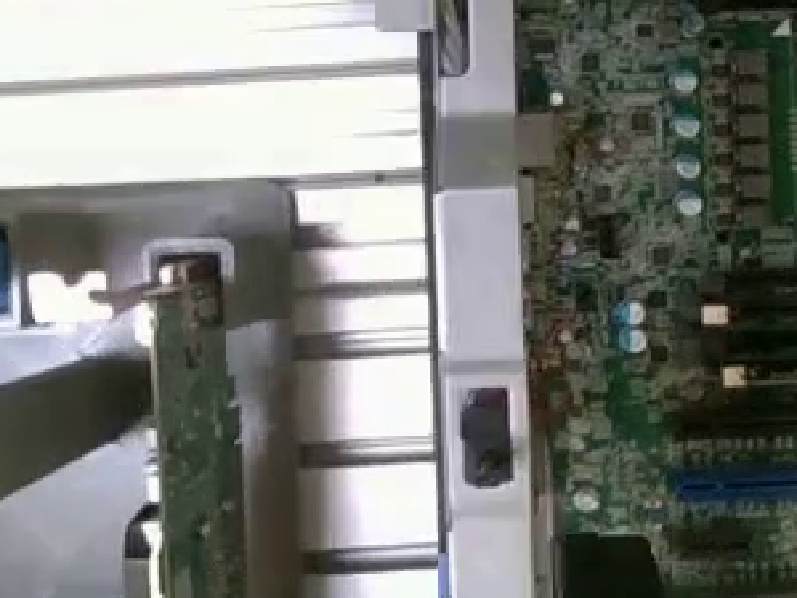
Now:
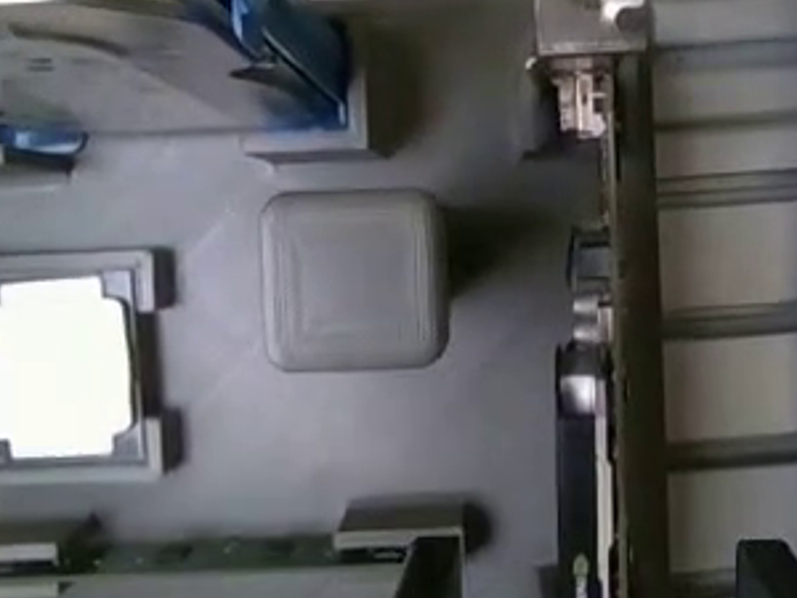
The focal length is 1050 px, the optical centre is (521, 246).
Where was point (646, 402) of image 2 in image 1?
[276, 521]
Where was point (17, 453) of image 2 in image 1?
out of view
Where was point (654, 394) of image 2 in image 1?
[286, 513]
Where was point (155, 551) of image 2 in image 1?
out of view
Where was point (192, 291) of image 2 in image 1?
out of view
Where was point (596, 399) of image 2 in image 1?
[154, 545]
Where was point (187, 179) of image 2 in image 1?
out of view
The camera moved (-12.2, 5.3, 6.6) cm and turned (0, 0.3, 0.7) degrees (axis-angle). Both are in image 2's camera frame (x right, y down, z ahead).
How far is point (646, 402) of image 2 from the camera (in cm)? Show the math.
Match in image 1: (276, 521)
Lens distortion: small
Without the rotation = (276, 521) rotated by (0, -0.3, -0.7) degrees = (274, 524)
Disparity in x = 274 - 646 = -372 px
Pixels from centre = 274 - 521 = -247 px
Depth = (focal length * move right - pixels from centre * move ahead) / disparity = (1050 * (-12.2) - (-247) * 6.6) / (-372) = (-12810 - (-1630.2)) / (-372) = -11179.8 / (-372) = 30.1 cm
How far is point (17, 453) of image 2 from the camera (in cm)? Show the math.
Match in image 1: out of view, so can't triangulate
Depth ~ 29.1 cm
